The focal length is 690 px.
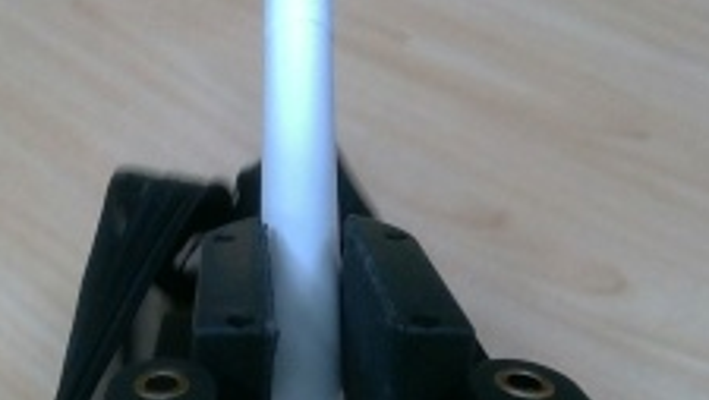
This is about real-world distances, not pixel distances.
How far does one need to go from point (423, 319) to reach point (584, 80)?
233mm

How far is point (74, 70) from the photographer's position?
283 millimetres

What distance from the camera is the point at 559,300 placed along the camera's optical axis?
0.762ft

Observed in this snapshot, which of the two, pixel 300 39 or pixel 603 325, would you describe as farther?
pixel 603 325

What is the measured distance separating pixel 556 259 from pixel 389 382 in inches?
6.92

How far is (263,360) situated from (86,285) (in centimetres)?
9.6

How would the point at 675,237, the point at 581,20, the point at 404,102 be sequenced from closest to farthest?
the point at 675,237 < the point at 404,102 < the point at 581,20

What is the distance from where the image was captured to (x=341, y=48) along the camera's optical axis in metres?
0.29

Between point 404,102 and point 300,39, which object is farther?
point 404,102

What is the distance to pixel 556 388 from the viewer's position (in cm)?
7.4

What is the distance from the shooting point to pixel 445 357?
7.7 cm

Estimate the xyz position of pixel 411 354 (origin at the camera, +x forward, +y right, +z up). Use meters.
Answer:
(0.076, 0.006, -0.017)

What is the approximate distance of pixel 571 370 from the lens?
21.9cm

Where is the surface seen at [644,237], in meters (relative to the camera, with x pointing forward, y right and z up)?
(0.248, 0.095, -0.013)

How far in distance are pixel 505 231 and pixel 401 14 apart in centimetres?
11.4

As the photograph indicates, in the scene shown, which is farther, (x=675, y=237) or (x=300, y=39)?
(x=675, y=237)

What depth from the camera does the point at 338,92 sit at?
285 millimetres

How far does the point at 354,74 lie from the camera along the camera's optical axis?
0.941 ft

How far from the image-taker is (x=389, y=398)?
0.08 metres

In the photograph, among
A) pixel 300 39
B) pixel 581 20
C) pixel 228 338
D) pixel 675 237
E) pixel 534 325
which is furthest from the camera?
pixel 581 20

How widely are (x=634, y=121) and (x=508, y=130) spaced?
0.152 ft

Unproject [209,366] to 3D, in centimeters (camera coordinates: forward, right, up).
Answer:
(7.4, -1.6, -1.9)

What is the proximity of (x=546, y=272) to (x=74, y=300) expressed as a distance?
0.16 metres
